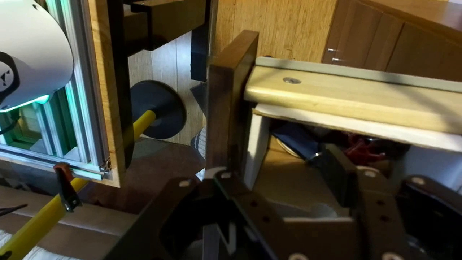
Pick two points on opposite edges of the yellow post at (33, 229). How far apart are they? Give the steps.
Real size ≈ 6.8 cm
Edges: (27, 223), (42, 237)
Apparent size = √((42 − 27)² + (237 − 223)²) = 21 px
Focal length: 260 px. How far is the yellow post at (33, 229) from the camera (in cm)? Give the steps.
Distance = focal length × real size ÷ apparent size = 260 × 6.8 ÷ 21 = 84.2 cm
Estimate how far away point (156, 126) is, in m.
1.565
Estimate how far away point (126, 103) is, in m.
0.578
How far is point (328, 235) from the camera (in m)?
0.089
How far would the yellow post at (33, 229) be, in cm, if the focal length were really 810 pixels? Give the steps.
Distance = focal length × real size ÷ apparent size = 810 × 6.8 ÷ 21 = 262.3 cm
